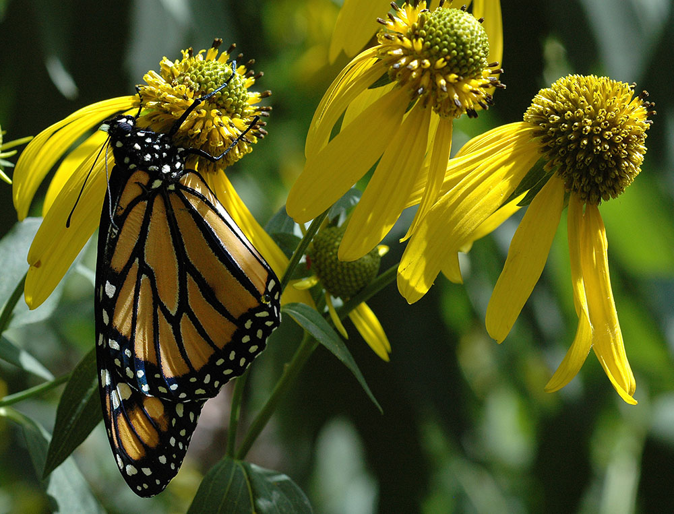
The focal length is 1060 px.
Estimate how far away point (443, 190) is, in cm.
15.4
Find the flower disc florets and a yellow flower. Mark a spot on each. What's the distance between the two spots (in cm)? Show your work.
Flower disc florets: pixel (212, 111), depth ≈ 15.8 cm
Yellow flower: pixel (573, 169), depth ≈ 16.0 cm
Offset across the image ≈ 5.5 cm
Depth offset = 16.0 - 15.8 = 0.2 cm
Straight-line distance = sqrt(offset across the image^2 + depth offset^2) = sqrt(5.5^2 + 0.2^2) = 5.5 cm
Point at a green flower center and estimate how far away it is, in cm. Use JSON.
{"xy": [592, 134], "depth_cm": 16.2}
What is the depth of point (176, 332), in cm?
16.1
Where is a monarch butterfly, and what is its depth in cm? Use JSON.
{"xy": [168, 298], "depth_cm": 16.2}
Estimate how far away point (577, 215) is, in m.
0.163
